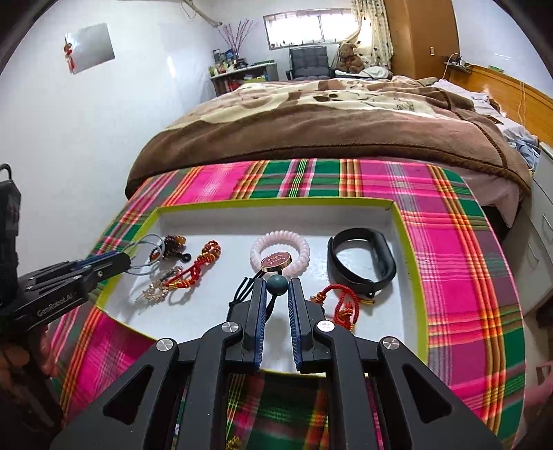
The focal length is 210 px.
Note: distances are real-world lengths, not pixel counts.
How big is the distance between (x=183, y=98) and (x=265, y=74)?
1011 millimetres

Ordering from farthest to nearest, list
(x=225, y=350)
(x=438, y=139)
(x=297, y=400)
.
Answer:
1. (x=438, y=139)
2. (x=297, y=400)
3. (x=225, y=350)

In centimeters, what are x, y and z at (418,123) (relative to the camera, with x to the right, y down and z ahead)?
(48.5, -36.9, 52.8)

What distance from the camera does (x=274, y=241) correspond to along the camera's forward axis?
20.7cm

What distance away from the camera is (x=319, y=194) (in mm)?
252

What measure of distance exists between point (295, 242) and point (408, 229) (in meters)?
0.121

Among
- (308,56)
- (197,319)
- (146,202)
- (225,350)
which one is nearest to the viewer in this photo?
(225,350)

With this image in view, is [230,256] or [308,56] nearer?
[230,256]

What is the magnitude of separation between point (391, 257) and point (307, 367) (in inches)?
4.90

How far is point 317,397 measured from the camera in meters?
0.109

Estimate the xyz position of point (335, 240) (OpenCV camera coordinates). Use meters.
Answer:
(0.053, 0.007, 0.181)

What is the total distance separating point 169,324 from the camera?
0.537ft

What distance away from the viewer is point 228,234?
0.756 ft

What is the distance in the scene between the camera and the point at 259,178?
0.303m

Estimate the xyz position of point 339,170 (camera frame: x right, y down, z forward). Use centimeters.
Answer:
(9.2, -8.8, 28.5)

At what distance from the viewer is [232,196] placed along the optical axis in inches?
11.24

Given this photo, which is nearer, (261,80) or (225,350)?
(225,350)

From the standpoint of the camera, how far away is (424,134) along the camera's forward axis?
484 mm

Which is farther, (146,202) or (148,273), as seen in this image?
(146,202)

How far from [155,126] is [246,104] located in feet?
3.742

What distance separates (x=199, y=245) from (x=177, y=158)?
22.25 inches

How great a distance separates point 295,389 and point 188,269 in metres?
0.142

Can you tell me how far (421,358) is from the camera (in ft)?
0.288
